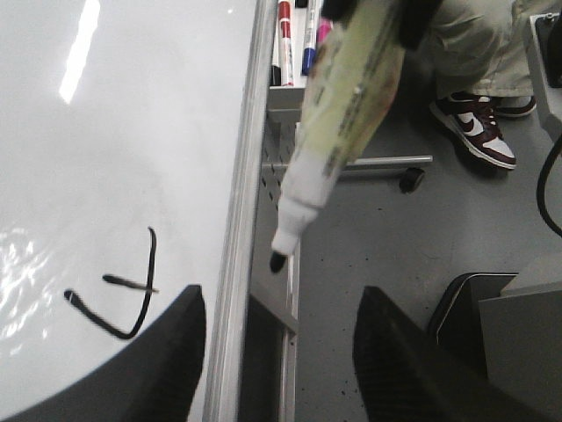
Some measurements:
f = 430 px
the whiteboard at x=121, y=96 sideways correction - 9.0 cm to the left.
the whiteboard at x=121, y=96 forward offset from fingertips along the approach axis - 15.8 cm.
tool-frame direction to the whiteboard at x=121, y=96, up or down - Up.
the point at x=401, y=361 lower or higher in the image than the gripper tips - Lower.
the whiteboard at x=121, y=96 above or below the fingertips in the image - Above.
